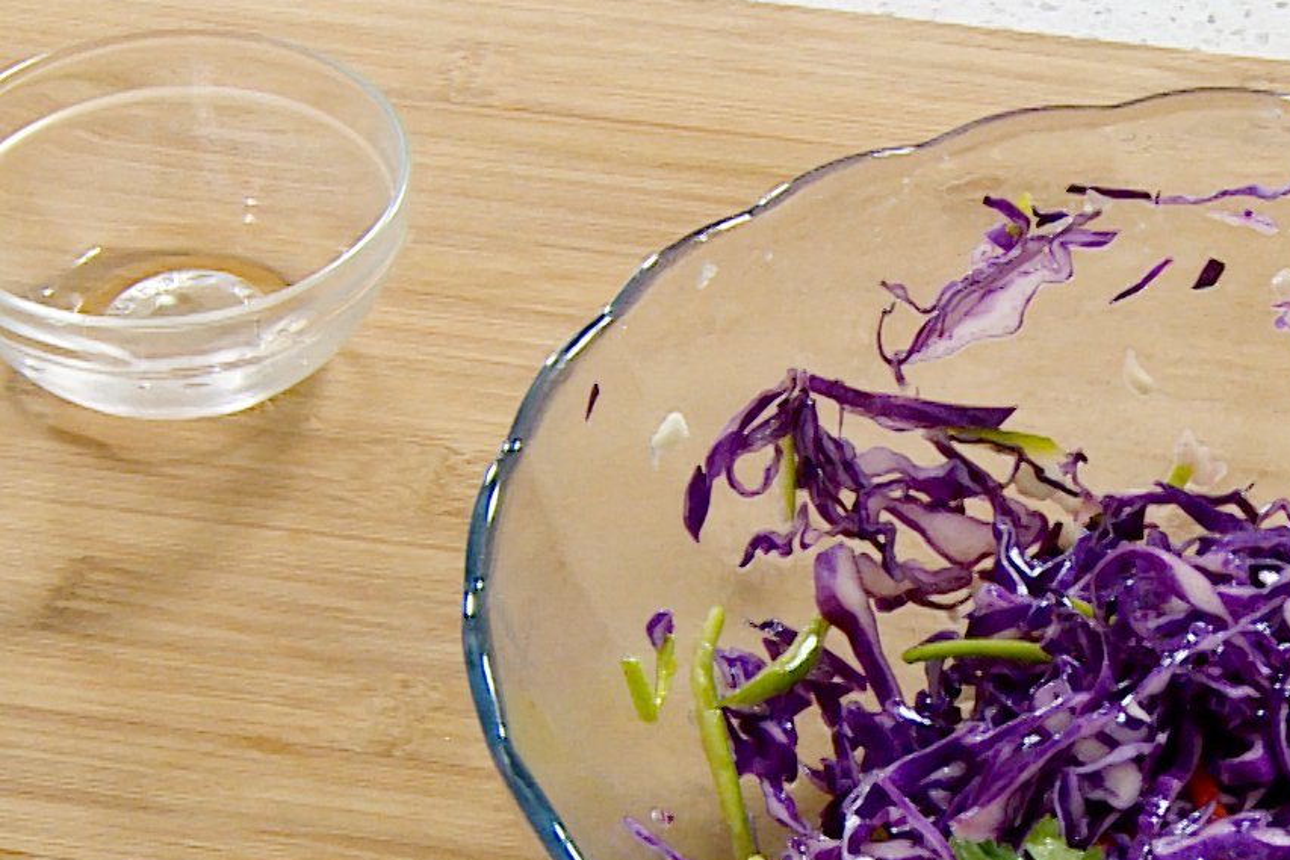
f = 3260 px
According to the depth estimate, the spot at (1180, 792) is 54.9 centimetres from the camera.
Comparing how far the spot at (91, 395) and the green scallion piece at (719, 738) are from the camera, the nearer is the green scallion piece at (719, 738).
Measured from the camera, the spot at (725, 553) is 60.9 centimetres away.
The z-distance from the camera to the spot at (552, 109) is 71.1 centimetres.
